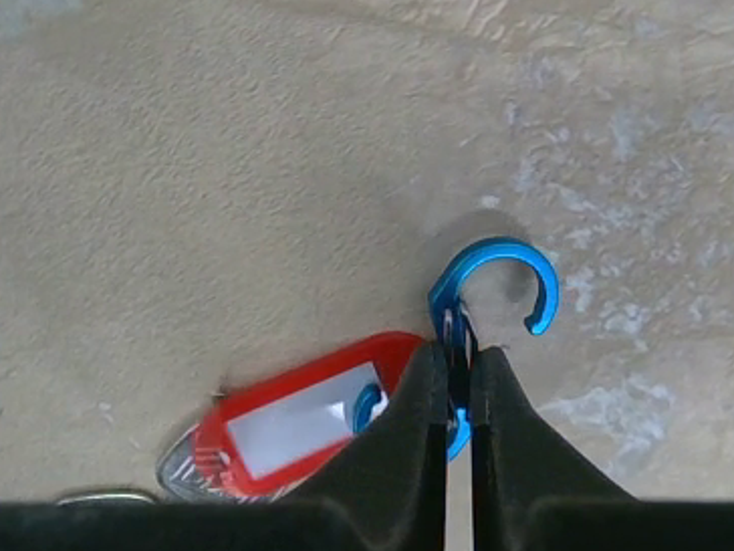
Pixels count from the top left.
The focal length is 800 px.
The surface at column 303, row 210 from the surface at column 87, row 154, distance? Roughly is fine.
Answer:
~0.03 m.
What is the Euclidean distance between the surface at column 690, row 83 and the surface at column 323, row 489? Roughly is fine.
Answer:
~0.10 m.
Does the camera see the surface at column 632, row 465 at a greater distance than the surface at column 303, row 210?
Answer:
Yes.
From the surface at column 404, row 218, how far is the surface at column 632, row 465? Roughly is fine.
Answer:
~0.08 m.
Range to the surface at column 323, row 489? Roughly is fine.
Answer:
~0.08 m.
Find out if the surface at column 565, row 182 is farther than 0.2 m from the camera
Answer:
No.
